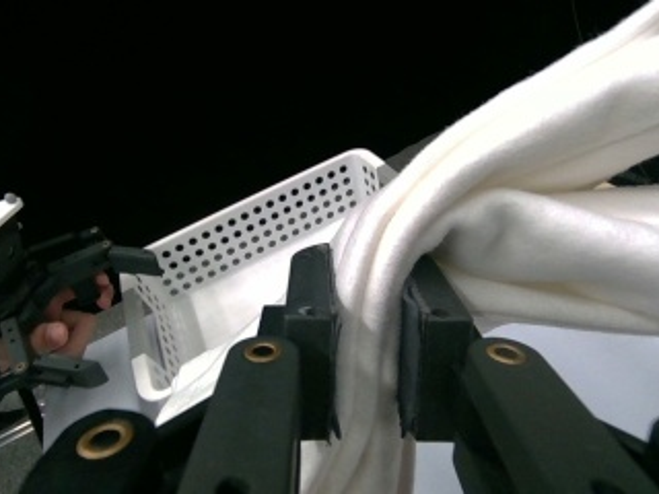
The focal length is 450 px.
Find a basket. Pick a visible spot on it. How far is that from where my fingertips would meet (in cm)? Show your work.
Where the fingertips would meet: pixel (347, 273), depth ≈ 11.2 cm
Basket: pixel (192, 307), depth ≈ 46.0 cm
Ahead = object depth − fingertip depth = 46.0 − 11.2 = 34.8 cm
Right of the fingertips ≈ -13.2 cm
Down from the fingertips ≈ 5.6 cm
Distance = √(ahead² + right² + down²) = √(34.8² + (-13.2)² + 5.6²) = 37.6 cm
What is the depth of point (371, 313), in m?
0.081
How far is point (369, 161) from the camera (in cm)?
44.5
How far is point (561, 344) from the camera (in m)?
0.335
